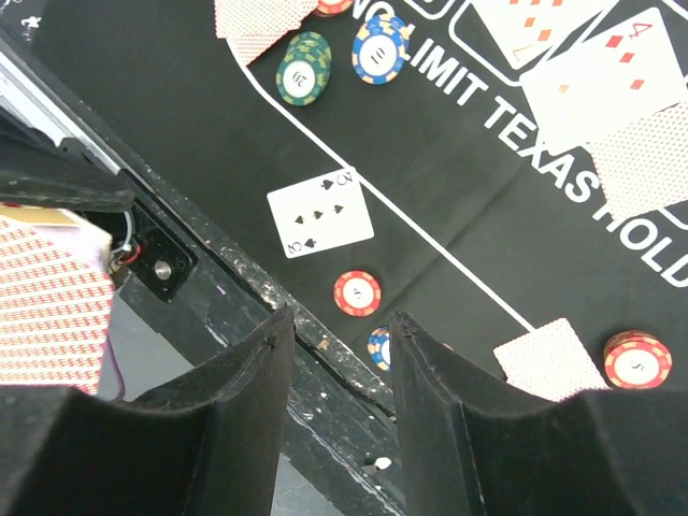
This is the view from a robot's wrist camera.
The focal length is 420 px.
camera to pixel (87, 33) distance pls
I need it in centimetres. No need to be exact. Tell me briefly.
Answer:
41 cm.
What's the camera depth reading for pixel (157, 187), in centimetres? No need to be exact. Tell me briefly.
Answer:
Around 43 cm.
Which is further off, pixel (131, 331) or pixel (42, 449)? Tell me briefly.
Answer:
The farther one is pixel (131, 331).
